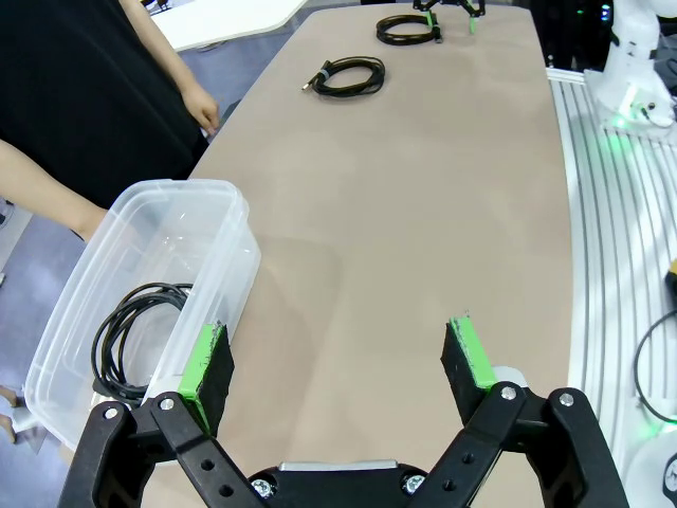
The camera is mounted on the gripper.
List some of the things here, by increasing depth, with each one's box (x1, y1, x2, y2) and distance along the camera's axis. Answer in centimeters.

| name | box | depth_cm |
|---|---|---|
| coiled black cable | [91, 283, 193, 407] | 39.7 |
| clear plastic container | [25, 180, 260, 450] | 50.3 |
| coiled black cable | [303, 56, 385, 98] | 69.3 |
| coiled black cable | [377, 12, 442, 46] | 69.9 |

